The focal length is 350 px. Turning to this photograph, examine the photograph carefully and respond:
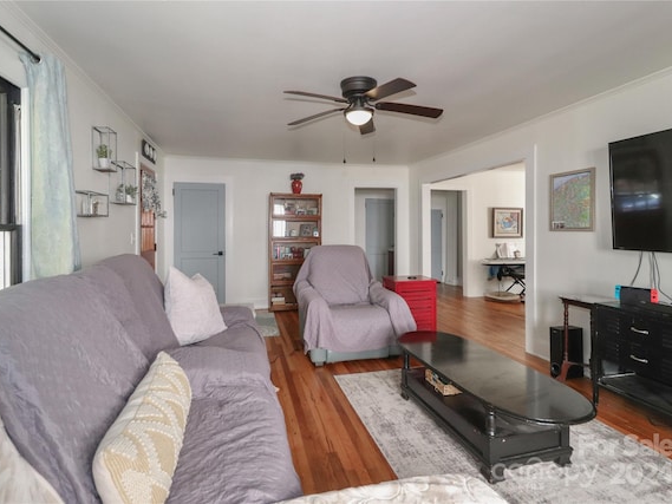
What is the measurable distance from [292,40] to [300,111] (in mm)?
1205

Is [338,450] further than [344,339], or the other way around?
[344,339]

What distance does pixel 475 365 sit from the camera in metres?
2.16

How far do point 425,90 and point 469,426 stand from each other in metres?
2.38

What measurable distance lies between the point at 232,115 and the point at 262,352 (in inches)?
91.7

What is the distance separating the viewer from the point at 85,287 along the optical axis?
4.18 ft

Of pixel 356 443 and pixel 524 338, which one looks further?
pixel 524 338

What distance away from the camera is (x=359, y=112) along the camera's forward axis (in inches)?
96.5

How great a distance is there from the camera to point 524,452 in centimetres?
184

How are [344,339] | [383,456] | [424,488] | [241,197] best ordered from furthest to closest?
[241,197] → [344,339] → [383,456] → [424,488]

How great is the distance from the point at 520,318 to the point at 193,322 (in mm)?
4606

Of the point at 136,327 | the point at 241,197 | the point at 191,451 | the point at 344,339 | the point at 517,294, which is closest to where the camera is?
the point at 191,451

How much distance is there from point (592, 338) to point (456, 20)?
2.36 metres

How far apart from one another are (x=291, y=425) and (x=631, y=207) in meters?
2.83

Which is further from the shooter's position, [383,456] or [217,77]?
[217,77]

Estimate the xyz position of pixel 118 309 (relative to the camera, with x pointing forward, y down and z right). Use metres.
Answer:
(1.47, 0.25, -0.92)

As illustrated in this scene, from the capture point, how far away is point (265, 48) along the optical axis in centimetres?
213

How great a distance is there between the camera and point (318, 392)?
273 centimetres

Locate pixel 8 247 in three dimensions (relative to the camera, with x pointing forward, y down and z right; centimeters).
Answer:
(178, -2, -170)

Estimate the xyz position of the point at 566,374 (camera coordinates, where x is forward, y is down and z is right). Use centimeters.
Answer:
(307, 104, 194)

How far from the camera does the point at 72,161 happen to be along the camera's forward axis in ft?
6.91

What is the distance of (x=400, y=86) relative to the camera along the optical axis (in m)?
2.11

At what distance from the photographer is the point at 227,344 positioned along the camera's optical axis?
6.94ft
